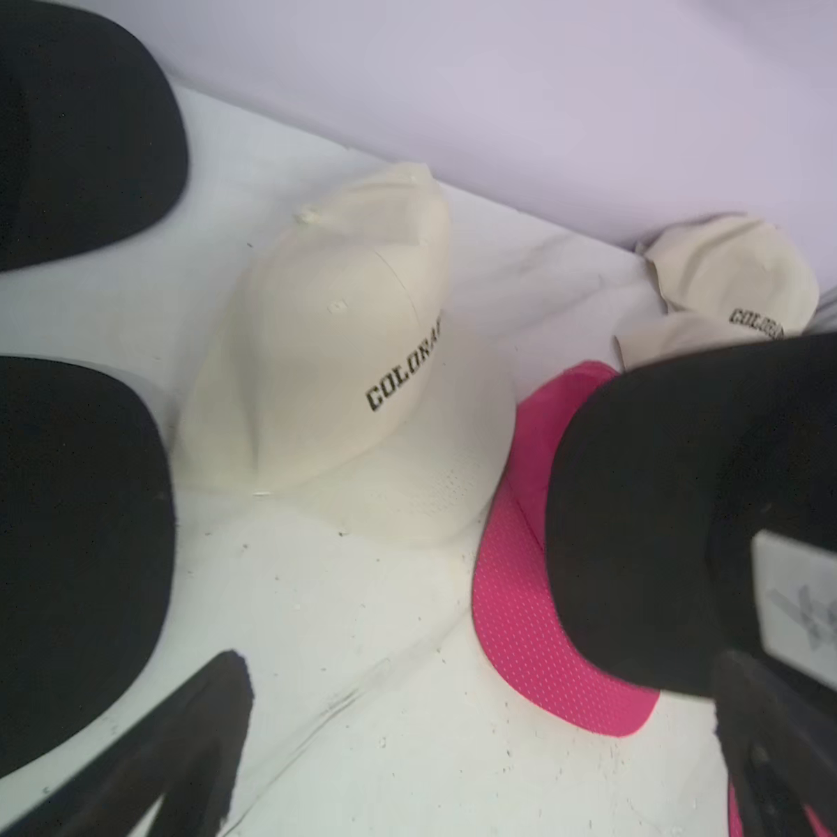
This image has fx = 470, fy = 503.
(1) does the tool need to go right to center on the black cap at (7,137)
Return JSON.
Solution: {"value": false}
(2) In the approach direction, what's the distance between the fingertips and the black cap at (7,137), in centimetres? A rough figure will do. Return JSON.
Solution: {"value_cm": 24}
